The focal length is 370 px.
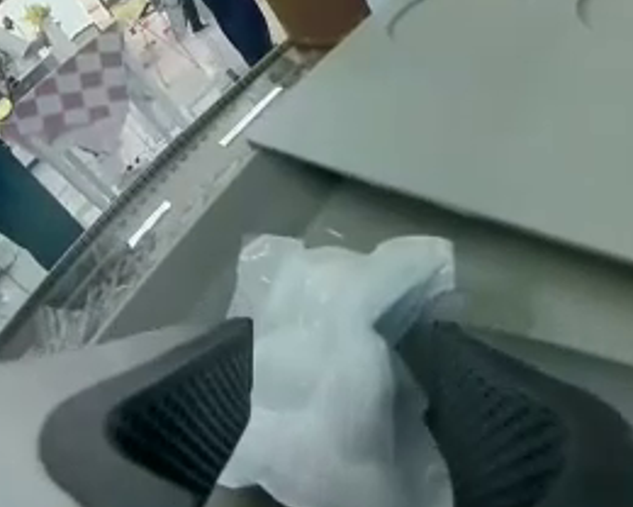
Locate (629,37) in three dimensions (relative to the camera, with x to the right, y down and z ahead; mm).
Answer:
(112, -69, 87)

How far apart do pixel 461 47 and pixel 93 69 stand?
1.52 m

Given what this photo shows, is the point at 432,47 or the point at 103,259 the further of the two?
the point at 103,259

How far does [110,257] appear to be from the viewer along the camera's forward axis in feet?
1.02

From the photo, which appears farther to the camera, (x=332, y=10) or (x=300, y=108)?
(x=332, y=10)

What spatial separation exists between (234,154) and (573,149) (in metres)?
0.27

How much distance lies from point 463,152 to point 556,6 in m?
0.09

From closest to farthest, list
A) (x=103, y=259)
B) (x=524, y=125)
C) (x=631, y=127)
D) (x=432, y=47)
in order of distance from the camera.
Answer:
1. (x=631, y=127)
2. (x=524, y=125)
3. (x=432, y=47)
4. (x=103, y=259)

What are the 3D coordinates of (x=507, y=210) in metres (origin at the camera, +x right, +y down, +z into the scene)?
(0.050, -0.009, 0.088)

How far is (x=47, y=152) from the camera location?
1.25m

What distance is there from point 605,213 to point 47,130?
162.6 cm

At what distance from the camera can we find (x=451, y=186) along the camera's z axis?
0.332ft

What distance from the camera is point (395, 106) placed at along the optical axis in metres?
0.13

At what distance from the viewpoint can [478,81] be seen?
11.7 centimetres

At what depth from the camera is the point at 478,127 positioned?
0.348ft

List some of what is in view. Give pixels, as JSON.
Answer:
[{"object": "white bag", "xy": [329, 383]}]

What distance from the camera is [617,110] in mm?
81

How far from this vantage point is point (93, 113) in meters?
1.27
